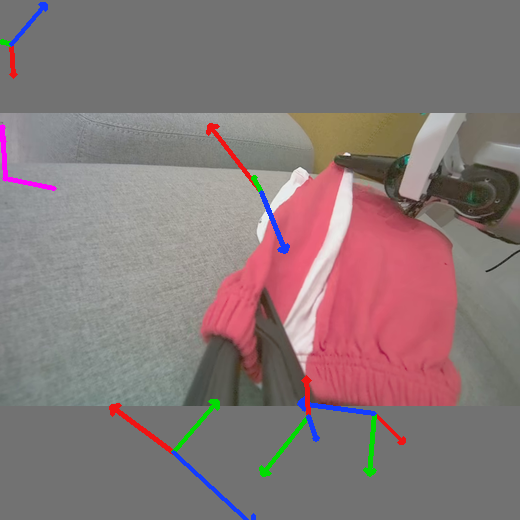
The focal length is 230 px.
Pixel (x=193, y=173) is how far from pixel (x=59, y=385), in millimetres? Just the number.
198

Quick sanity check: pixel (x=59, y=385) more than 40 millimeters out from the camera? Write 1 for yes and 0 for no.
1

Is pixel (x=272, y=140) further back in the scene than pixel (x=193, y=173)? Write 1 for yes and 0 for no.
1

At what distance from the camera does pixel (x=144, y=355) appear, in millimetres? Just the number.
101

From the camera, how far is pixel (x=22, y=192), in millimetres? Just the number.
136

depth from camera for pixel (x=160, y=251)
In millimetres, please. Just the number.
145

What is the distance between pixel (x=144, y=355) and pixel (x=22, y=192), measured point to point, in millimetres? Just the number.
137

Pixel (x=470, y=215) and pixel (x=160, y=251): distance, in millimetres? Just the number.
253

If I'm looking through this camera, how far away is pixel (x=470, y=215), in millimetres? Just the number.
202

